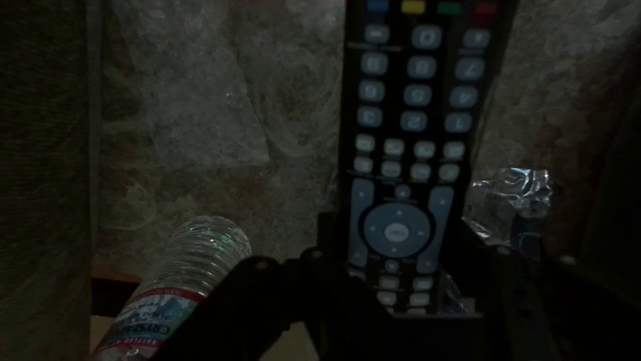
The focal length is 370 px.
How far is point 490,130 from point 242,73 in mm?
177

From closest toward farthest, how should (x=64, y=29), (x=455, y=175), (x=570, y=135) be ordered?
1. (x=455, y=175)
2. (x=64, y=29)
3. (x=570, y=135)

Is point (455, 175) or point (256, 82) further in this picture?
point (256, 82)

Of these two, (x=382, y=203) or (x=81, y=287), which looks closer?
(x=382, y=203)

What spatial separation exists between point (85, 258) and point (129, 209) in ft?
0.169

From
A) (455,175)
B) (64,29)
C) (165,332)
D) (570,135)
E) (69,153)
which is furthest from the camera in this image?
(570,135)

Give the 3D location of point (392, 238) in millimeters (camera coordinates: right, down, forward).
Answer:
(26, 21, 138)

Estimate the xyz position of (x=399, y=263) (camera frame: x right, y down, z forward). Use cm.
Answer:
(3.0, 3.1, 14.3)

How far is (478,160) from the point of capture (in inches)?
10.66

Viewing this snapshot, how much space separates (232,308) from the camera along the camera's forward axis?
0.096 m

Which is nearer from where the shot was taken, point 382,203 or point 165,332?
point 382,203

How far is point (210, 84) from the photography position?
0.248m

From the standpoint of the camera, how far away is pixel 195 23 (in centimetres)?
23.1

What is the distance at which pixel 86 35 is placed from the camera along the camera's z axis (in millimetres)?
227

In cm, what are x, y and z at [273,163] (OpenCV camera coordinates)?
(-3.7, -1.4, 27.1)

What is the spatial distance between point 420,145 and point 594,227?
240 millimetres

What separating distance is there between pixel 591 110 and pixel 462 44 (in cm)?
21.4

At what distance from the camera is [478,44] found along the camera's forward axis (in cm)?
10.4

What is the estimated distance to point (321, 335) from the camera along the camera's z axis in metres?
0.108

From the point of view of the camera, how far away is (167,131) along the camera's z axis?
0.859 feet

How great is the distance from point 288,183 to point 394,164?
161 millimetres

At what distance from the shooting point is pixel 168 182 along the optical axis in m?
0.278

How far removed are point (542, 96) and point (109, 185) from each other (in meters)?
0.320
